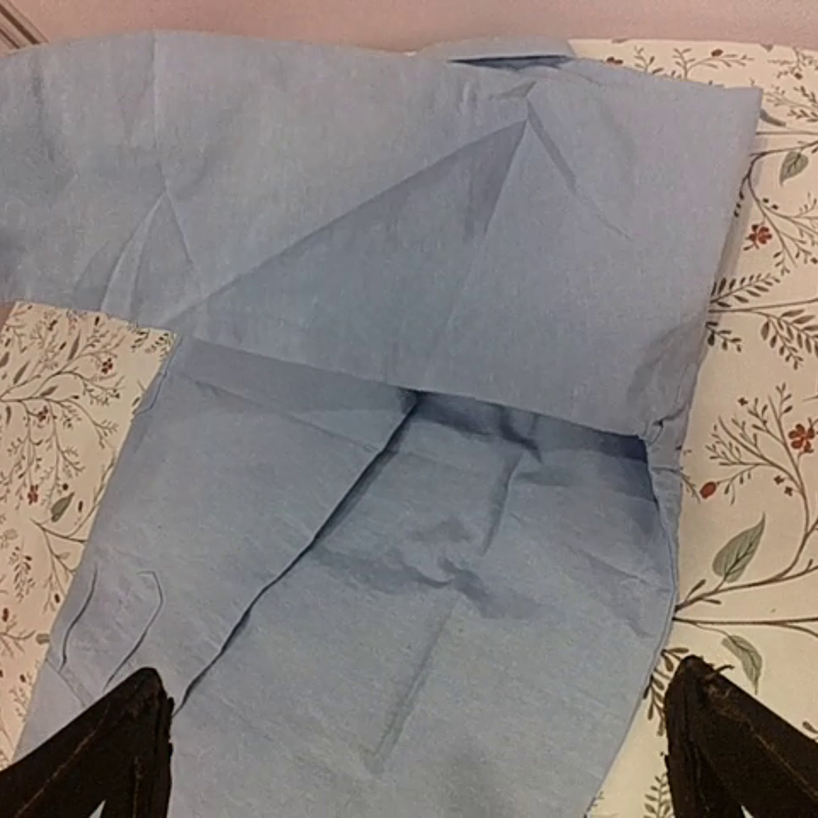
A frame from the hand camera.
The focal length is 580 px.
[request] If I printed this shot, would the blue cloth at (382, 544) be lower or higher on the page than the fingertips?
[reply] Higher.
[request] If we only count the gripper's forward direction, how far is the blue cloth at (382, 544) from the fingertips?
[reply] 155 mm.
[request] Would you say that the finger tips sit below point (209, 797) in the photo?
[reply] No.
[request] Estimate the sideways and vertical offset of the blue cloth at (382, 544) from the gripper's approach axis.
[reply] 14 mm to the left, 88 mm down.
